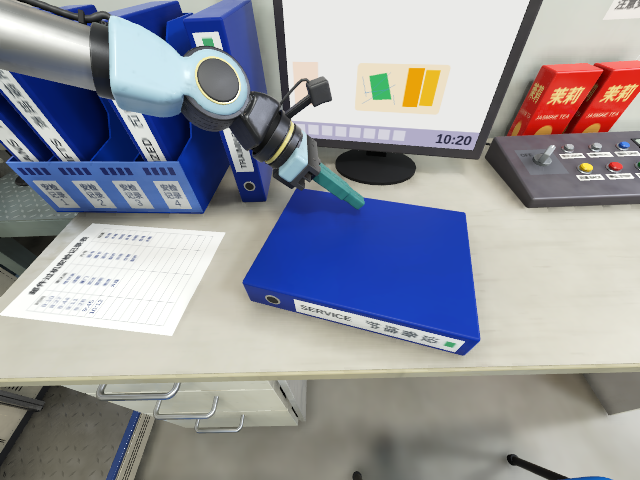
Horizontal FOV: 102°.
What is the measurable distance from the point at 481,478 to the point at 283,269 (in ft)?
3.240

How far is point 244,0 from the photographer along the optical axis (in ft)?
1.555

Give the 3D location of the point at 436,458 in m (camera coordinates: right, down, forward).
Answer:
(0.378, 0.709, 0.844)

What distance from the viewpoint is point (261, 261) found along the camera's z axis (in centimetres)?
39.5

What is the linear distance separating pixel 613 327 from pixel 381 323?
329 millimetres

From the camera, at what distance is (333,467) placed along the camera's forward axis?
839 millimetres

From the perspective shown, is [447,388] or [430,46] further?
[447,388]

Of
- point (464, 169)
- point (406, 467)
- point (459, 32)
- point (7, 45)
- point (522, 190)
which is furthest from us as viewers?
point (406, 467)

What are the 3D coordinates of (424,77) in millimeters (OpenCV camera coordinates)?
(192, -298, 478)

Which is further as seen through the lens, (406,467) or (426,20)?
(406,467)

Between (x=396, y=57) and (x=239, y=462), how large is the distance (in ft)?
3.933

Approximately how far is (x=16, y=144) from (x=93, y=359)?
0.424 metres

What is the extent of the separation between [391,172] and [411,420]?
86.3 cm

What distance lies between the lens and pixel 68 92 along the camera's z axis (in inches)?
17.84

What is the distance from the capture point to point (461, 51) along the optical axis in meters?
0.443

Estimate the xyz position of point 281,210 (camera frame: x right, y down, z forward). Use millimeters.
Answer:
(-82, -63, 557)

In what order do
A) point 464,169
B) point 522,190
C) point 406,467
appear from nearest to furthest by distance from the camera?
point 522,190, point 464,169, point 406,467

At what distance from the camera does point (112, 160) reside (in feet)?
1.722

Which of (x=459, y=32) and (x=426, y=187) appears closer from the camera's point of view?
(x=459, y=32)

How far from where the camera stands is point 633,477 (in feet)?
2.614

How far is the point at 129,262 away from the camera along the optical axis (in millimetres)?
475

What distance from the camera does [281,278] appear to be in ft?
1.222

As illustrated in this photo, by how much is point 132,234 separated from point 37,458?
81.8cm
